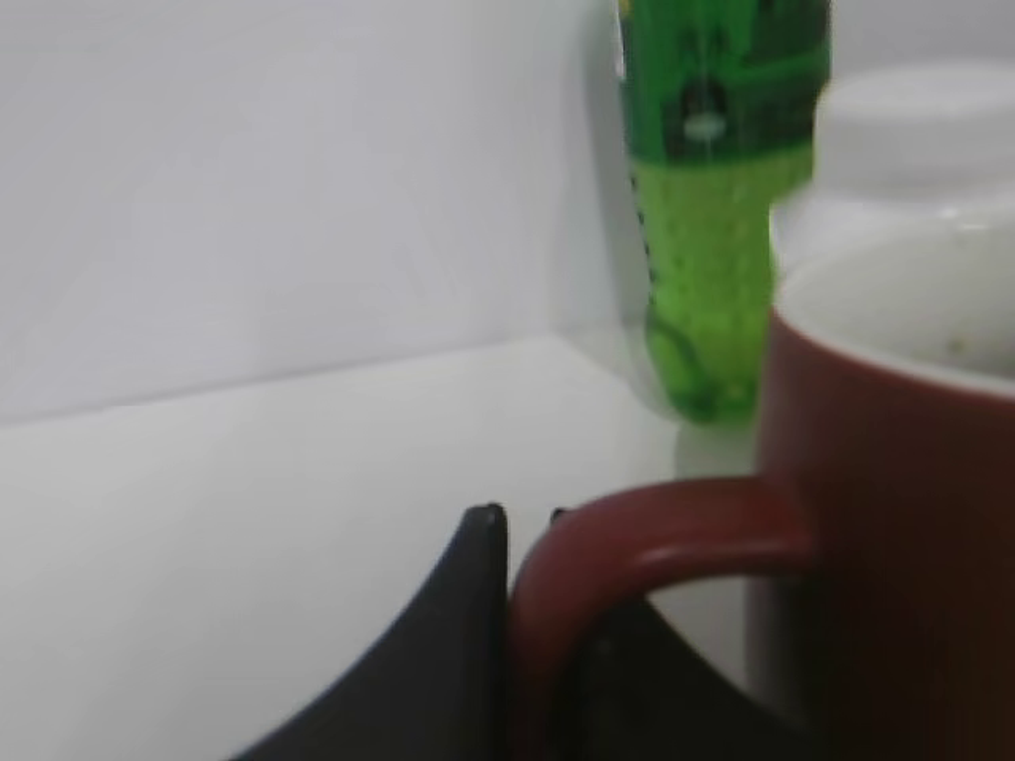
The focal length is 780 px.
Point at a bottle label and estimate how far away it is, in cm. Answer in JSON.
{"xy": [723, 78], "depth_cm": 20.3}
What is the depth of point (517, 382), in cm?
29.8
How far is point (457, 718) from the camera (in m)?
0.066
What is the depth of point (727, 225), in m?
0.224
